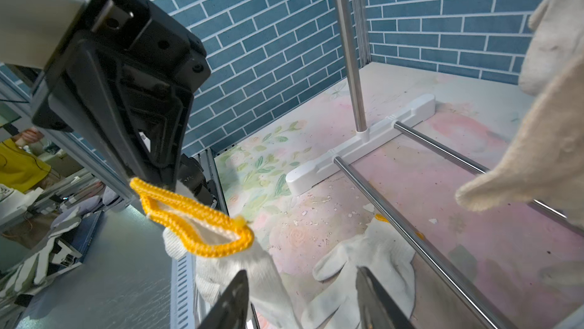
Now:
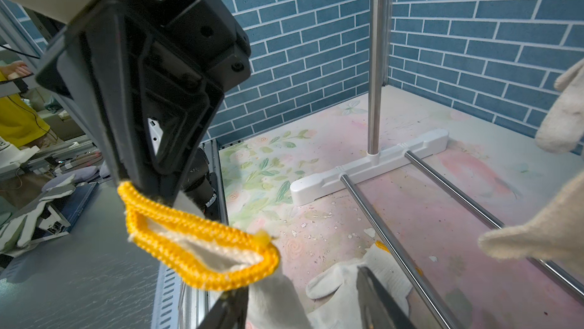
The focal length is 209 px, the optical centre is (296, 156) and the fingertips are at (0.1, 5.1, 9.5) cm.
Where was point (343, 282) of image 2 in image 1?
[347, 259]
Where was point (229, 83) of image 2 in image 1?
[194, 84]
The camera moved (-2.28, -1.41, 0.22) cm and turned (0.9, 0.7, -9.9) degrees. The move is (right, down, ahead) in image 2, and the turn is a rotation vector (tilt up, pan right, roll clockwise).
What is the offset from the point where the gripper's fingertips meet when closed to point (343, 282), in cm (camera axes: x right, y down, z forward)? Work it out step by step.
In image 1: (347, 259)
Lens distortion: small, but non-square pixels can throw off triangulation
Depth by eye ≈ 31.4 cm
Right of the camera ≈ 7.0 cm
Down from the camera ≈ 17.5 cm
From the fingertips = (right, down, depth) - fingertips = (7.0, 17.5, 31.4) - (0.1, 5.1, 9.5) = (6.9, 12.4, 21.9) cm
Between the fingers? no
